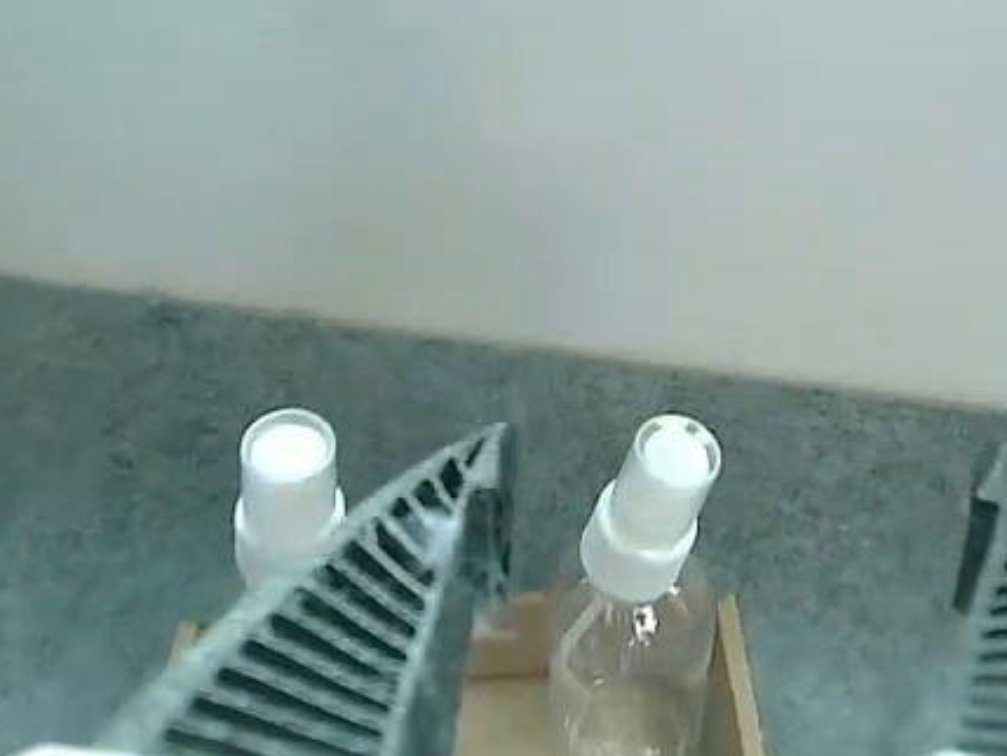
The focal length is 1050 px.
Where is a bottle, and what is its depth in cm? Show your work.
Pixel: (632, 611)
Edge pixels: (550, 613), (714, 617)
Span in the image = sqrt((714 - 550)^2 + (617 - 613)^2) = 164 px
True span ≈ 4.1 cm
Depth = focal length * true span / span in the image = 1050 * 4.1 / 164 = 26.2 cm
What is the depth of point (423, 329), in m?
0.425
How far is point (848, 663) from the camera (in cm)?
32.9
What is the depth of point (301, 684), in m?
0.088
